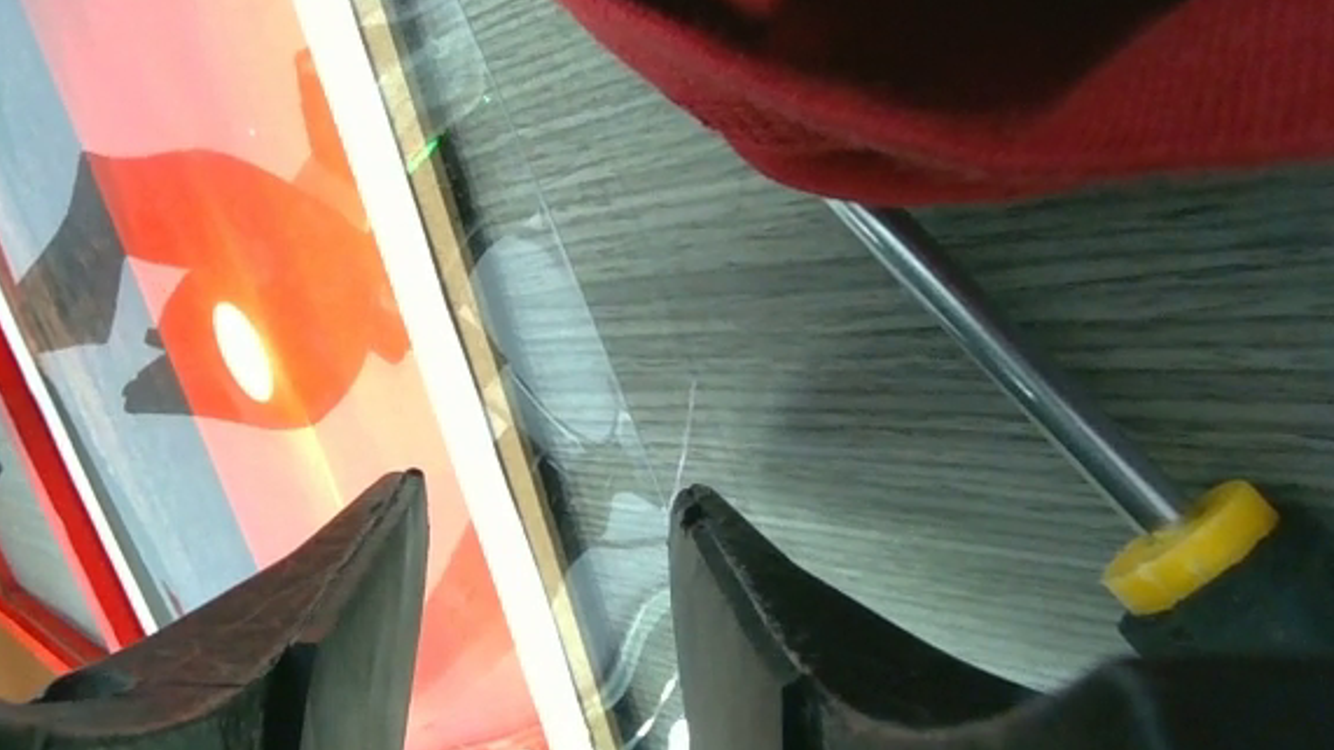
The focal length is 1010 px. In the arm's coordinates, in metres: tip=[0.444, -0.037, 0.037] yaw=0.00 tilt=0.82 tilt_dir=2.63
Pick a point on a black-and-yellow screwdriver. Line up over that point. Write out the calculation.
Black-and-yellow screwdriver: at (1234, 589)
Going straight down, the gripper lands at: (654, 433)
Error right in the image ≈ 0.082 m
Error up in the image ≈ 0.027 m (measured parallel to the ground, though from here the point appears below the landing spot)
Image right, in the arm's axes = (cos(yaw), sin(yaw)) = (cos(0.00), sin(0.00)) = (1.000, 0.000)
Image up, in the arm's axes = (-sin(yaw), cos(yaw)) = (0.000, 1.000)
Move = error right * image right + error up * image up = 0.082 * (1.000, 0.000) + 0.027 * (0.000, 1.000) = (0.082, 0.027) m
New position = tip + move = (0.444, -0.037) + (0.082, 0.027) = (0.526, -0.010) m
Length of the move = sqrt(0.082^2 + 0.027^2) = 0.086 m
Lined up before moving (within 0.02 m)? 0.086 >= 0.02, so no
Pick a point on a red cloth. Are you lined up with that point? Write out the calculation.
Red cloth: at (973, 3)
Going straight down, the gripper lands at: (654, 433)
Error right in the image ≈ 0.050 m
Error up in the image ≈ 0.075 m
Image right, in the arm's axes = (cos(yaw), sin(yaw)) = (cos(0.00), sin(0.00)) = (1.000, 0.000)
Image up, in the arm's axes = (-sin(yaw), cos(yaw)) = (0.000, 1.000)
Move = error right * image right + error up * image up = 0.050 * (1.000, 0.000) + 0.075 * (0.000, 1.000) = (0.050, 0.075) m
New position = tip + move = (0.444, -0.037) + (0.050, 0.075) = (0.494, 0.038) m
Length of the move = sqrt(0.050^2 + 0.075^2) = 0.090 m
Lined up (within 0.02 m)? 0.090 >= 0.02, so no
